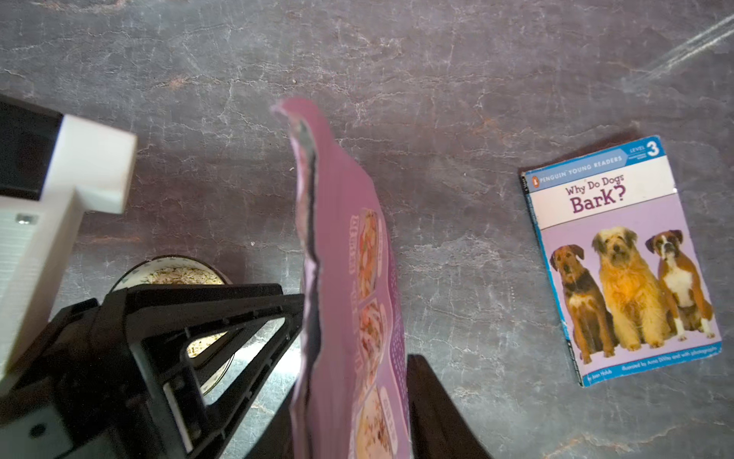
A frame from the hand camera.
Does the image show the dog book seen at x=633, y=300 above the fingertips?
yes
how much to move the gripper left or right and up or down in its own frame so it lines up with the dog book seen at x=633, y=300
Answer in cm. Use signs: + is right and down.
[+29.6, +10.8]
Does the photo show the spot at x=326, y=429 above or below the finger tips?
below
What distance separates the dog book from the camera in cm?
28.3
